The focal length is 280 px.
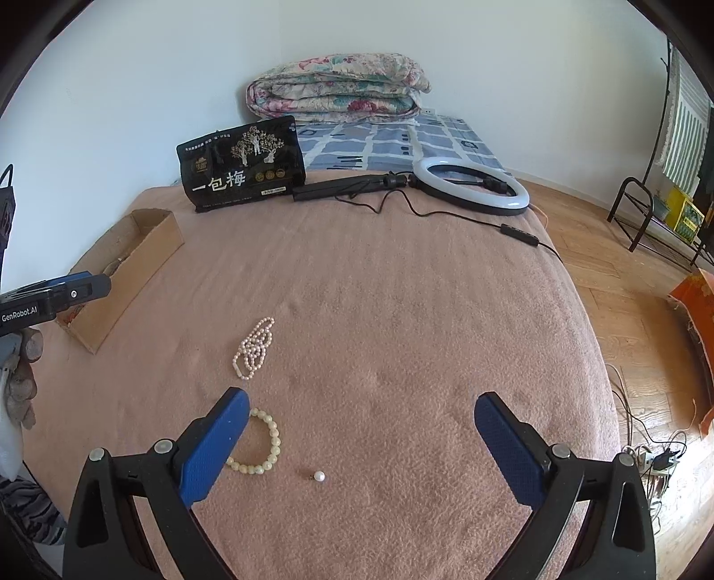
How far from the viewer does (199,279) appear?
0.333 metres

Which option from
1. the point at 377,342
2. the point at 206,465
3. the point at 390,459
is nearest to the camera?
the point at 206,465

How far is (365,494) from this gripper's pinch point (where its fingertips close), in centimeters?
11.5

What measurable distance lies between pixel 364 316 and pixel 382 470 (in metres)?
0.155

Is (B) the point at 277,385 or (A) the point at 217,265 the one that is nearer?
(B) the point at 277,385

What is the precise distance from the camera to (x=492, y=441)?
0.282 feet

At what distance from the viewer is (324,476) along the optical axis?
0.186 metres

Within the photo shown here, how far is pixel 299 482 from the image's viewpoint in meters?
0.182

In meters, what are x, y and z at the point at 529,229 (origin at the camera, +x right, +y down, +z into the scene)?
(0.306, -0.142, 0.408)

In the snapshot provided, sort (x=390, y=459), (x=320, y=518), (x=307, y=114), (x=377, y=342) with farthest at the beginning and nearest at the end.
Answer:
(x=307, y=114) → (x=377, y=342) → (x=390, y=459) → (x=320, y=518)

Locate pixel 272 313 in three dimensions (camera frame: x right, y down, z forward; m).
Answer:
(-0.095, 0.005, 0.292)

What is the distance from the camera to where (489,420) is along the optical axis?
0.298 ft

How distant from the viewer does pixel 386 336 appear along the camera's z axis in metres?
0.271

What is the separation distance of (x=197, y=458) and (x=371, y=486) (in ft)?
0.525

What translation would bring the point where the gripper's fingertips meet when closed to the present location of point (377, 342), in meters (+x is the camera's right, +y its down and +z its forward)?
(0.017, -0.005, 0.136)

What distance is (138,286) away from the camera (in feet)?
1.042

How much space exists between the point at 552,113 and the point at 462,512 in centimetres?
189.6

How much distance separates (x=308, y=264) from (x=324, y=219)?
11.1 cm

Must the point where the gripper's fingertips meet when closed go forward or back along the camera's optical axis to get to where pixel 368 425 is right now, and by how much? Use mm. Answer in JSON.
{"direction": "forward", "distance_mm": 84}

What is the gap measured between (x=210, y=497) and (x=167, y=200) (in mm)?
658

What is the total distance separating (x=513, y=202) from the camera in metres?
0.419

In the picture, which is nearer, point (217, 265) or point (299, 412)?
point (299, 412)

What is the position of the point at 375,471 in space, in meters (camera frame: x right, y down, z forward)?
(0.013, 0.127, 0.188)

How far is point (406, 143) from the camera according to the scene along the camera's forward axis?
74.6 centimetres

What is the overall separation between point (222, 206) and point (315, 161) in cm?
29.2

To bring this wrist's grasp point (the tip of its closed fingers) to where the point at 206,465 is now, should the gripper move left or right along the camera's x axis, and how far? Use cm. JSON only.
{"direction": "left", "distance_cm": 4.9}

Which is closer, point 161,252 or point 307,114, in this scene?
point 161,252
